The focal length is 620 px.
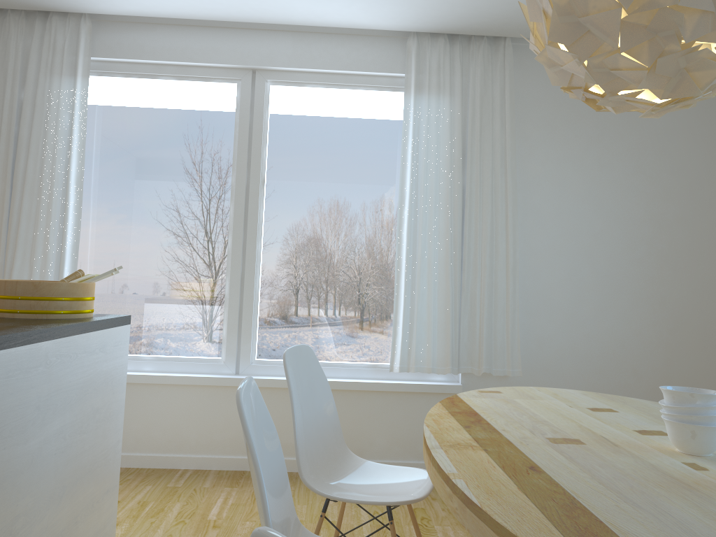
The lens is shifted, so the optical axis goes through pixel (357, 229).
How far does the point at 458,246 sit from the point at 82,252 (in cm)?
231

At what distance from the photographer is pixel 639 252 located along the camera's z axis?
3891 millimetres

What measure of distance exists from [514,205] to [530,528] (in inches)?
115

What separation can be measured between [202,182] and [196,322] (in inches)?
34.5

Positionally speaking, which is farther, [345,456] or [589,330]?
[589,330]

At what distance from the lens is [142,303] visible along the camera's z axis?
382cm

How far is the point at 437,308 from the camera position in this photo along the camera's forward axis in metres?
3.70

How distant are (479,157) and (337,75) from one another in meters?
1.05

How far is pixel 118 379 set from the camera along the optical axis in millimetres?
2585

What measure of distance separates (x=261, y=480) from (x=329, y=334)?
2655 mm

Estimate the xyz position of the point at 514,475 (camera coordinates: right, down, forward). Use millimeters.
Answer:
(336, 528, 1326)

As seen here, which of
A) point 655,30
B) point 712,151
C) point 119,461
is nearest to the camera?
point 655,30

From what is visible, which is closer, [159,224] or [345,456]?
[345,456]

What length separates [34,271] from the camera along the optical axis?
3608 mm

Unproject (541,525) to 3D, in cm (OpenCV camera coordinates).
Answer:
(31, 50, 105)

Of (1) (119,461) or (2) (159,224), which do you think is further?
(2) (159,224)

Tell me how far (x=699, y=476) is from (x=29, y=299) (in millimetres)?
2187

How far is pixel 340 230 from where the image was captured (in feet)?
12.8

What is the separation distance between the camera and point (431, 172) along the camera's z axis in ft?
12.4

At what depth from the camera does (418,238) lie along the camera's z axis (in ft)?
12.3

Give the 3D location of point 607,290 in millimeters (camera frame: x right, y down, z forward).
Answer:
(1559, 381, 3860)

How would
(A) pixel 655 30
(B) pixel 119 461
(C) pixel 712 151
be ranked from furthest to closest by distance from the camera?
(C) pixel 712 151, (B) pixel 119 461, (A) pixel 655 30

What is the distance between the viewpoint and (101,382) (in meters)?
2.39
